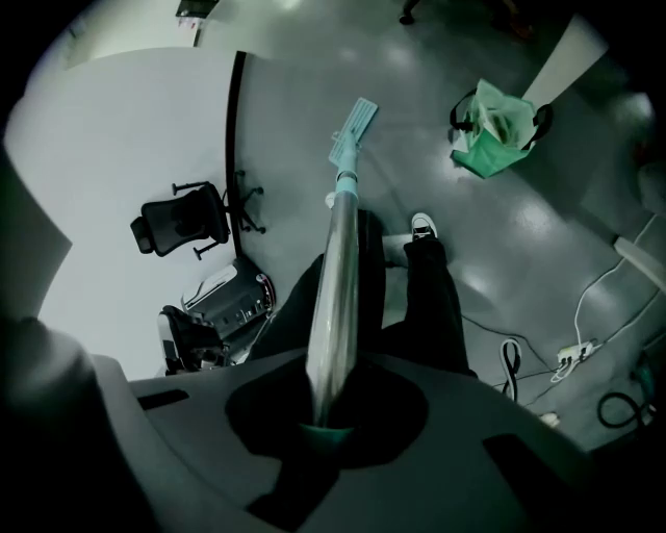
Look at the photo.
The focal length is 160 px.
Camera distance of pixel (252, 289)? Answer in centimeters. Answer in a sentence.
Pixel (252, 289) is at a depth of 165.4 cm.

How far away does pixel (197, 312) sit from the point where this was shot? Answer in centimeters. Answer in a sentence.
Seen from the camera, pixel (197, 312) lies at a depth of 128.8 cm.

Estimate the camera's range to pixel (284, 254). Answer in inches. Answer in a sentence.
The depth of pixel (284, 254) is 52.8 in.

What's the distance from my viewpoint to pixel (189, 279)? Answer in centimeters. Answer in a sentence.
Along the camera's viewing axis, pixel (189, 279) is 145.1 cm out.

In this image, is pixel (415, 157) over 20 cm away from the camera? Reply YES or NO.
YES

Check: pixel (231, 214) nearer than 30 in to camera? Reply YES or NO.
NO

